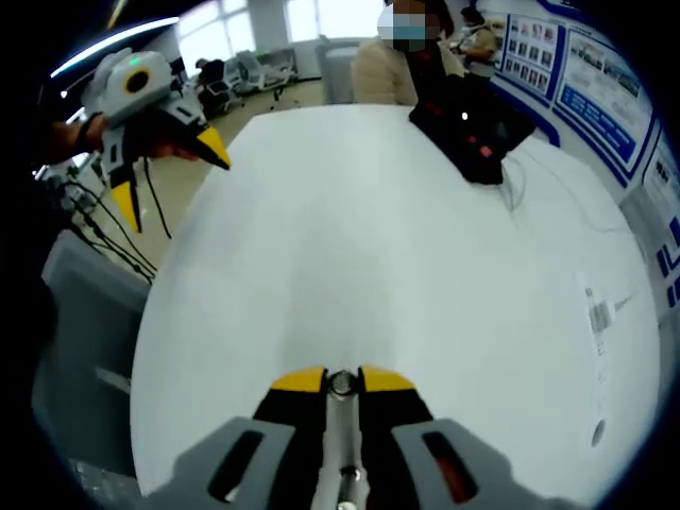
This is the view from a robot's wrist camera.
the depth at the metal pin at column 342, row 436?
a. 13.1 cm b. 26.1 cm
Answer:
a. 13.1 cm
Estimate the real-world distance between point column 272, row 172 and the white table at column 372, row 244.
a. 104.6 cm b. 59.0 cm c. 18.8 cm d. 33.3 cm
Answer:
c. 18.8 cm
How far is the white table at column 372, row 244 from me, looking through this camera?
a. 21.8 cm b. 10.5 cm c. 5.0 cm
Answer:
a. 21.8 cm
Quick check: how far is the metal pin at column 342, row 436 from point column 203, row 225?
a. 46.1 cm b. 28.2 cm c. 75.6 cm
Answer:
b. 28.2 cm
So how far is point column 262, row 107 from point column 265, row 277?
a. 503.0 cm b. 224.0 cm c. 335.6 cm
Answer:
c. 335.6 cm
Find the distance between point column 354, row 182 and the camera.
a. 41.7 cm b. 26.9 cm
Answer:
b. 26.9 cm
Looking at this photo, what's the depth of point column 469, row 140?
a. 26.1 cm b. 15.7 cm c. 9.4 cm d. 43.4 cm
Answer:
a. 26.1 cm
